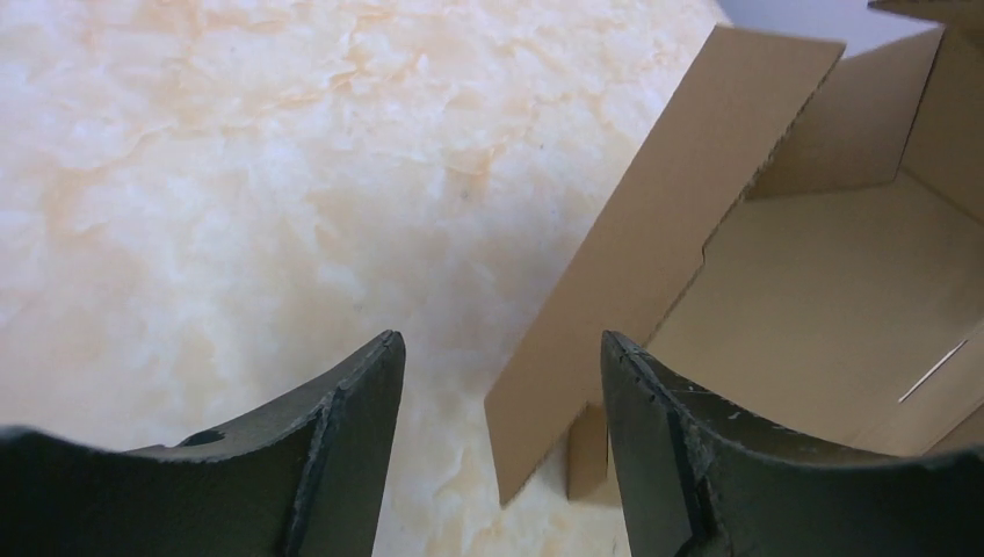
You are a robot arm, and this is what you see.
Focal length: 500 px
The plain brown cardboard seen at (753, 78) is the target; the vertical direction the box seen at (725, 293) needs to travel in the image is up.
To be in the horizontal centre of the wrist-camera image, the plain brown cardboard seen at (753, 78) would need to be nudged to the left.
To be horizontally centred in the photo, the box seen at (725, 293) would need to move left.
toward the box seen at (725, 293), the camera-relative depth direction for the plain brown cardboard seen at (753, 78): farther
